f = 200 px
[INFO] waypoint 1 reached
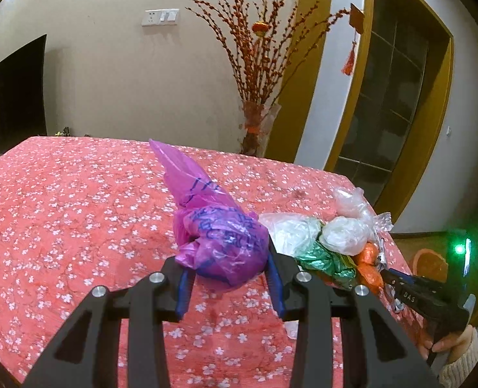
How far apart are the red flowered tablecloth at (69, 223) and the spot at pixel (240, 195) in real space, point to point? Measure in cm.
around 29.9 centimeters
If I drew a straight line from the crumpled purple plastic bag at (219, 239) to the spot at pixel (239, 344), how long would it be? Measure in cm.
around 14.0 centimeters
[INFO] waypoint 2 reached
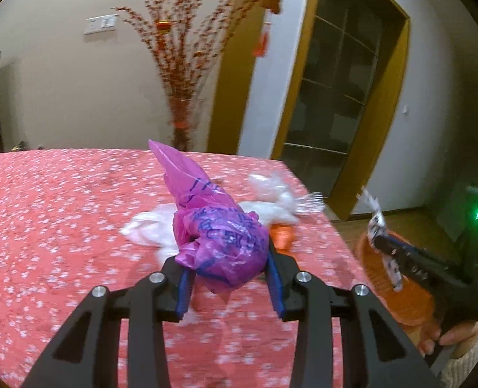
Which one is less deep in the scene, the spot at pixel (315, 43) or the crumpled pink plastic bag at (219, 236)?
the crumpled pink plastic bag at (219, 236)
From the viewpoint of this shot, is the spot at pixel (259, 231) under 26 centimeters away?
yes
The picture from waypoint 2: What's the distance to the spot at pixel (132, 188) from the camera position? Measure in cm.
around 33.7 centimeters
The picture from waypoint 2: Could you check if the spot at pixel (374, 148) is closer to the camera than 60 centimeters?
no
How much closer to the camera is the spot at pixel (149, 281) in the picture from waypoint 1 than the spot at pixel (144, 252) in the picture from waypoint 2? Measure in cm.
16.4 centimeters
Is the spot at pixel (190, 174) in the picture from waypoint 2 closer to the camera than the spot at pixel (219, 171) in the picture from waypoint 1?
yes
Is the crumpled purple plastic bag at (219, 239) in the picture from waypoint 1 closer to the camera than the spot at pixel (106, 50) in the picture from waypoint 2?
yes
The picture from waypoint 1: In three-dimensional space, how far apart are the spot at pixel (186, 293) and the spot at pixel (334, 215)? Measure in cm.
around 36.3 centimeters
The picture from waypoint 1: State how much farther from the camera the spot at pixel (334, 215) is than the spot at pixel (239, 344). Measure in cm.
around 21.5 centimeters
